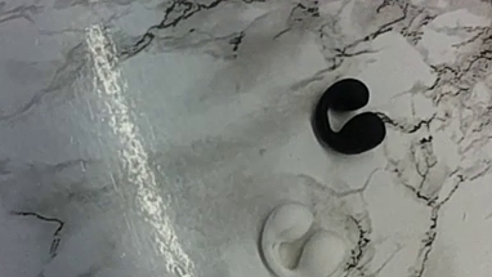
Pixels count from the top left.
Along the image's vertical axis, the black earbud near column 362, row 133 is displaced from the white earbud near column 289, row 229 in this direction: up.
the way the black earbud near column 362, row 133 has to move sideways to be horizontally centred in the shot: left.
